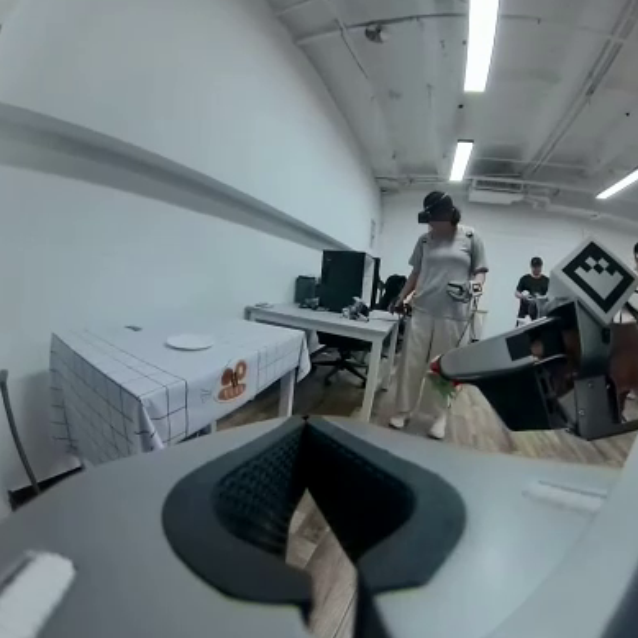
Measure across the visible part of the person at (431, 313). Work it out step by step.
Real size ≈ 46.3 cm
Edge pixels: (399, 306), (468, 322)
Apparent size = √((468 - 399)² + (322 - 306)²) = 71 px
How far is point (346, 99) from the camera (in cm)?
242.1
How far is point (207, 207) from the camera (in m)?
1.290
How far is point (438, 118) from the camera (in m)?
2.642
